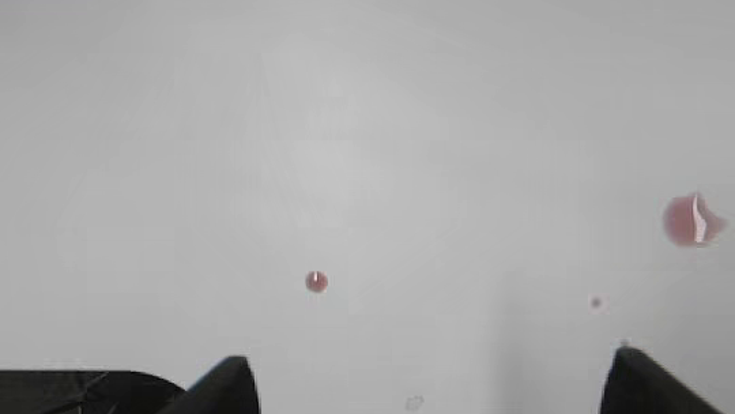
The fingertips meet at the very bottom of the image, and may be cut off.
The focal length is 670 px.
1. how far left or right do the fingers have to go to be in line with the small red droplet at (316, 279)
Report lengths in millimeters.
44 mm left, roughly.
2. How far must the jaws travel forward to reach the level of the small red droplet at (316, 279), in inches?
About 5.7 in.
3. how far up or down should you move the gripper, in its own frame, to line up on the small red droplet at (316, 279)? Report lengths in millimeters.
Move the gripper 43 mm down.
